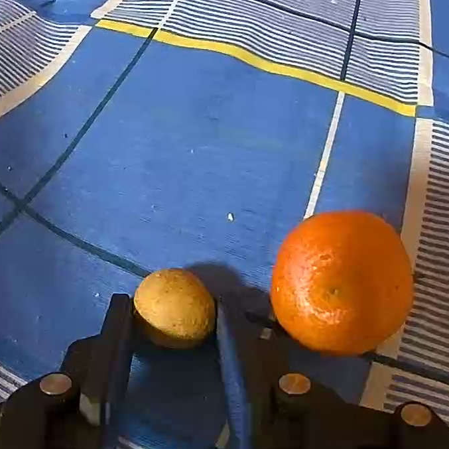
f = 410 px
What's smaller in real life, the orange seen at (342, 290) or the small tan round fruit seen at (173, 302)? the small tan round fruit
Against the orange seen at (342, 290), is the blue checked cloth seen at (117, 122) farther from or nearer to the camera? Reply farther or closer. farther
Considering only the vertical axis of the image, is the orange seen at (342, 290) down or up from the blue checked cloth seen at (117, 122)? down
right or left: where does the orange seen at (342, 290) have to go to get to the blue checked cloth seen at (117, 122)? left
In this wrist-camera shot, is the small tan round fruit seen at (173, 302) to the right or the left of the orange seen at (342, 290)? left
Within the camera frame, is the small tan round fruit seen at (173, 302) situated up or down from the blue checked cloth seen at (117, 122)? down
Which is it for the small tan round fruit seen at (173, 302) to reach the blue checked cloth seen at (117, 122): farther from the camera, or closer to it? farther
